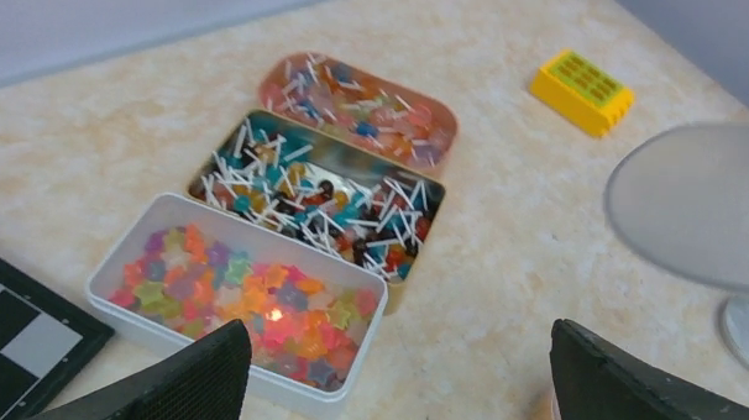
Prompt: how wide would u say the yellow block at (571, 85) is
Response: Approx. 6.9 centimeters

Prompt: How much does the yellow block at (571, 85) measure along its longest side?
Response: Approx. 10.2 centimeters

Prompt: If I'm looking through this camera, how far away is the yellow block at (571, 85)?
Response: Approx. 58.5 centimeters

